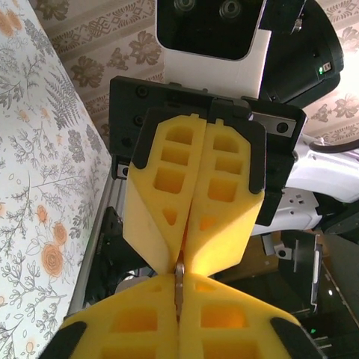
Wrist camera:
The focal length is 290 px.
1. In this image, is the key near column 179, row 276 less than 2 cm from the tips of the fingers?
Yep.
